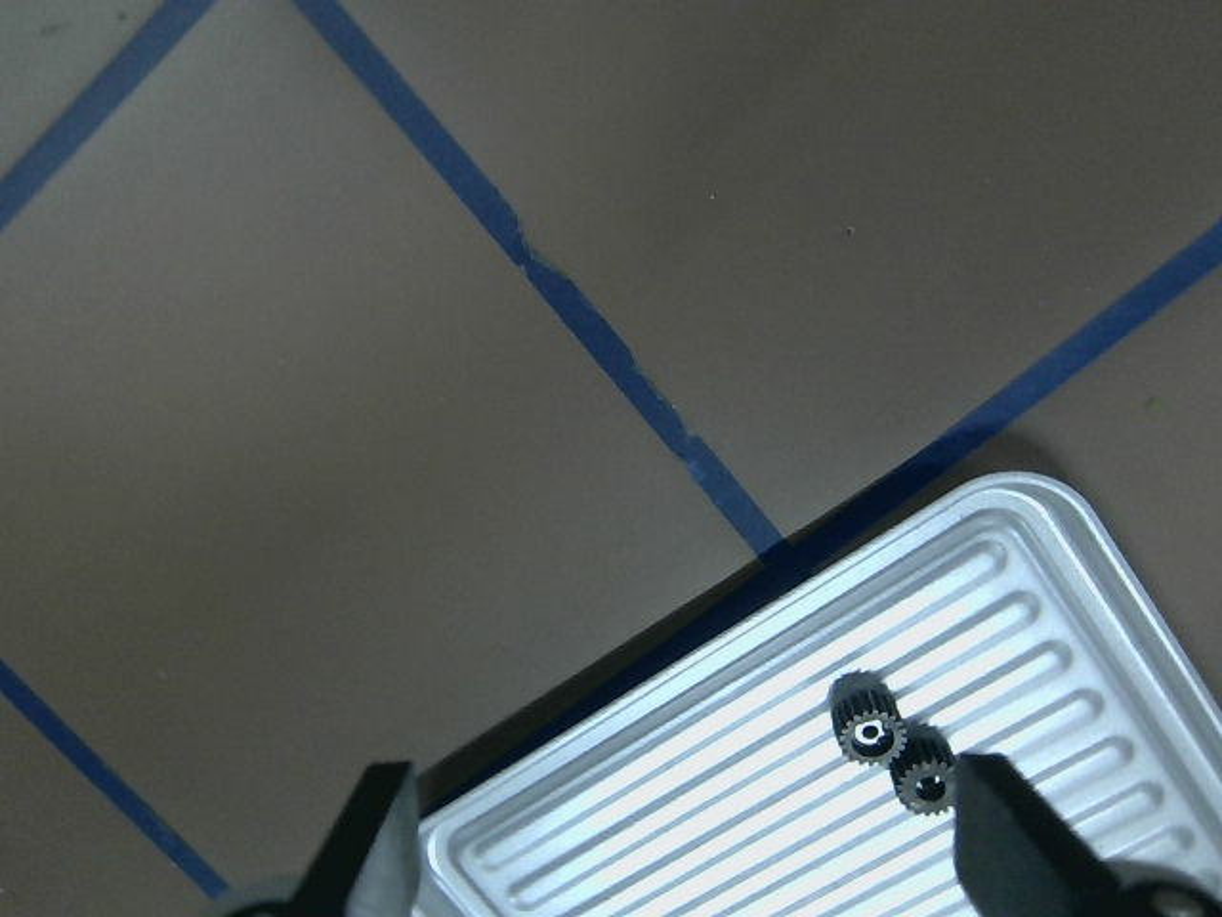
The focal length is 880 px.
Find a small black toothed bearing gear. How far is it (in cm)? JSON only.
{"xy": [867, 725], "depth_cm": 28.0}
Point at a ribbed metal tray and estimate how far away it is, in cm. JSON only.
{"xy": [707, 797], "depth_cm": 29.6}
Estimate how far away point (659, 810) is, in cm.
29.9
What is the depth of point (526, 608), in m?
0.29
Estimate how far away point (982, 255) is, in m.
0.25
